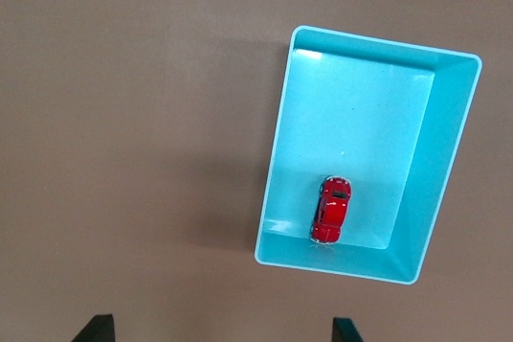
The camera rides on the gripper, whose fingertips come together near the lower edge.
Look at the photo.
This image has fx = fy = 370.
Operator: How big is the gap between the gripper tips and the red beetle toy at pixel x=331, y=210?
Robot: It's 43.1 centimetres.
